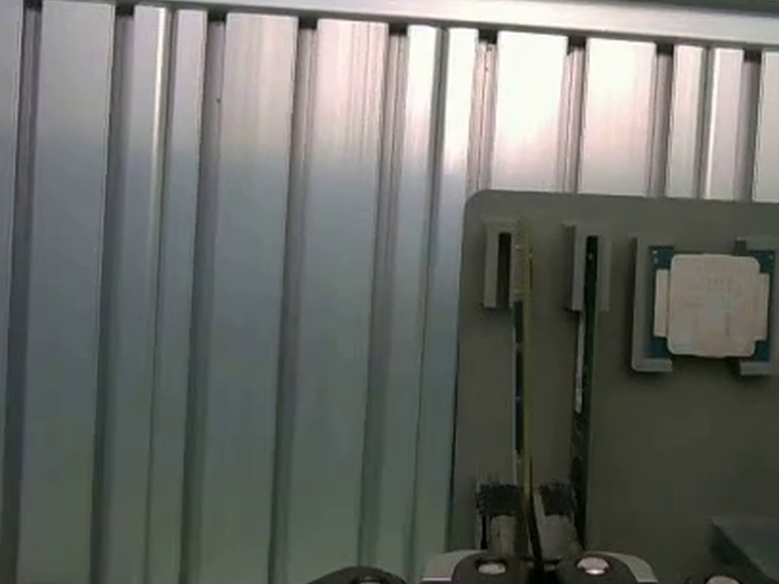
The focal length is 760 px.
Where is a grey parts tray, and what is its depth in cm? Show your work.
Position in the image: (705, 439)
Opposite edges: (679, 581), (695, 202)
Apparent size = √((695 − 679)² + (581 − 202)²) = 379 px
Physical size ≈ 16.8 cm
Distance from the camera = focal length × physical size / apparent size = 760 × 16.8 / 379 = 33.7 cm
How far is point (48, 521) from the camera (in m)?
0.333
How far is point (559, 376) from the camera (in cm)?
33.0
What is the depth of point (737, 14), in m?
0.339
